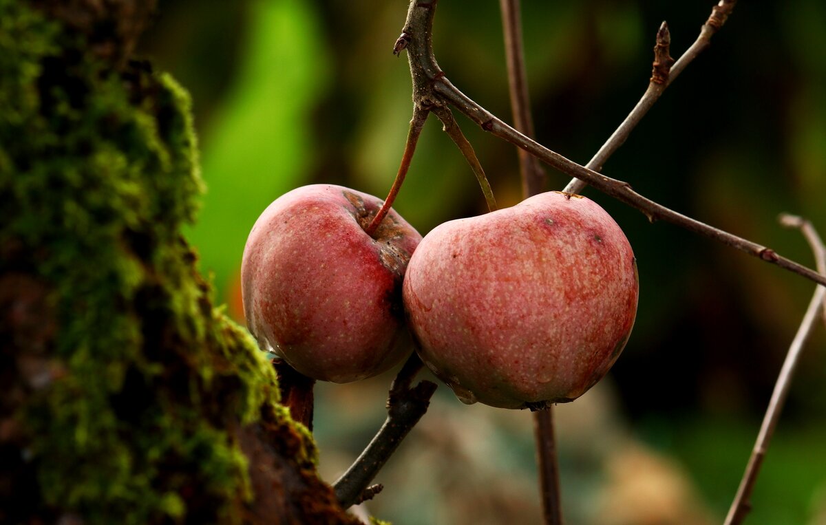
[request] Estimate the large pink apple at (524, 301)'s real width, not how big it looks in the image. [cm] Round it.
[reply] about 6 centimeters
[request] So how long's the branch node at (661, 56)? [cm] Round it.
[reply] about 2 centimeters
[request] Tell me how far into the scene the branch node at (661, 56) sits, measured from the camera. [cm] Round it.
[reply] about 40 centimeters
